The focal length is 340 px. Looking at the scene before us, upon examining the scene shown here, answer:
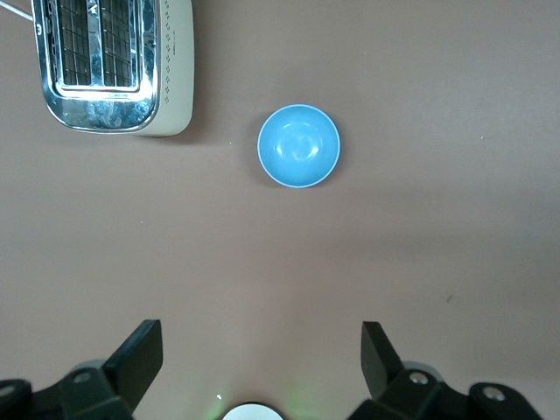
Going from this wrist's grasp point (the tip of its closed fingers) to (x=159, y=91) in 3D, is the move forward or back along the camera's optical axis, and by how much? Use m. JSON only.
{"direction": "forward", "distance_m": 0.263}

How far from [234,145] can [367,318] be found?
42.0 cm

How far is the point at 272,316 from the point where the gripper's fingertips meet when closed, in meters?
0.525

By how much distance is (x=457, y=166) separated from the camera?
0.608 m

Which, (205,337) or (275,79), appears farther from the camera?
(205,337)

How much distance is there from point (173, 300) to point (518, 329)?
2.239 feet

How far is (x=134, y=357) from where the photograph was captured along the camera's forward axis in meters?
0.125

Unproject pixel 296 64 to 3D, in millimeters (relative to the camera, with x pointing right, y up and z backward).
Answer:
(23, 259, -585)

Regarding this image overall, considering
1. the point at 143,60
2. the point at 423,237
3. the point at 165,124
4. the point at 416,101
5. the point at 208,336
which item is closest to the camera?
the point at 143,60

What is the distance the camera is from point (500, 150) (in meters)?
0.600

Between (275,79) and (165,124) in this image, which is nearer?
(165,124)

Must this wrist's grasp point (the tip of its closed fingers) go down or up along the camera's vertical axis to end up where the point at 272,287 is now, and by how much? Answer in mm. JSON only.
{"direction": "down", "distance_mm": 81}

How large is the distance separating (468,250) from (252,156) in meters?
0.442

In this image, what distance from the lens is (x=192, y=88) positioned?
562mm

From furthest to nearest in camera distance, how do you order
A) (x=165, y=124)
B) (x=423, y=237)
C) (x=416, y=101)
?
(x=423, y=237) > (x=416, y=101) > (x=165, y=124)

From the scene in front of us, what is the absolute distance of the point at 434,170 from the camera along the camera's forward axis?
2.001ft

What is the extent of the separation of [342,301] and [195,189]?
1.159 feet

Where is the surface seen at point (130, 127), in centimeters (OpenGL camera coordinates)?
(-19.6, 11.2, -43.6)

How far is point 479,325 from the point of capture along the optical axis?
66.3cm

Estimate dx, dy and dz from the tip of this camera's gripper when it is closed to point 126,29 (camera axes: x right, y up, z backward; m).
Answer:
(-0.195, 0.305, -0.277)

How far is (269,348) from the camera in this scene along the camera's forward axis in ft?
2.241

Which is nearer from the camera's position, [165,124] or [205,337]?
[165,124]

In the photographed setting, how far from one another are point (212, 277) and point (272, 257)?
0.409ft

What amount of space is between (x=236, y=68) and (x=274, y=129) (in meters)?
0.126

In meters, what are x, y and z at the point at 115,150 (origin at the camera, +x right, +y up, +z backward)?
(-0.305, 0.117, -0.617)

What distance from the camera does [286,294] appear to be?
66.1 cm

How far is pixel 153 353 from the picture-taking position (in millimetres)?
145
